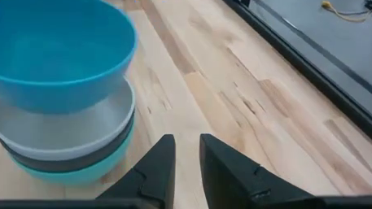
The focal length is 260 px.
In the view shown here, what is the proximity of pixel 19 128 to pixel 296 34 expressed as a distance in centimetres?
249.2

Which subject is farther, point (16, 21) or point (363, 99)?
point (363, 99)

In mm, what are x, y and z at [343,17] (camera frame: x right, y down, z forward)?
(1526, -853, 2694)

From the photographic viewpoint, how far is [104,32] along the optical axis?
267 mm

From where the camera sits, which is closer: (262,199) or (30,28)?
(262,199)

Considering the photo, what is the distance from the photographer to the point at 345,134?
0.433 m

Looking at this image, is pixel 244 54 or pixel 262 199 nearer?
pixel 262 199

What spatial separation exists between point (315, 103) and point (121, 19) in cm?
37.1

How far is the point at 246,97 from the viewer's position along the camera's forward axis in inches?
18.53

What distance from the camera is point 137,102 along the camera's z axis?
1.426ft

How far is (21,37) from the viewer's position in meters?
0.255

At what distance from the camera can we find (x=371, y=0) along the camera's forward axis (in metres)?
2.942

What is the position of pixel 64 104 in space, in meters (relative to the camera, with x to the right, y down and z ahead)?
(-0.094, 0.000, 0.196)

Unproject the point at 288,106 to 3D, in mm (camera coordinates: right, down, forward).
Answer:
(173, 2, 466)

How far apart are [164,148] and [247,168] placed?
2.8 cm

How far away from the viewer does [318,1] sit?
2891 millimetres

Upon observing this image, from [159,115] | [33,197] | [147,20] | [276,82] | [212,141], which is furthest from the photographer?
[147,20]

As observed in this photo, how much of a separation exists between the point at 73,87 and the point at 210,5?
600 millimetres

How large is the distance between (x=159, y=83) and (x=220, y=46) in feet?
0.587

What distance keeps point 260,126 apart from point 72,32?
30.5 cm

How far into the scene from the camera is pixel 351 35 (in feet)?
8.079

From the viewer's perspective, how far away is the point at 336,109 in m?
0.471

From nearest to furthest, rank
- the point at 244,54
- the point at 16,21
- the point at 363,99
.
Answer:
the point at 16,21, the point at 244,54, the point at 363,99
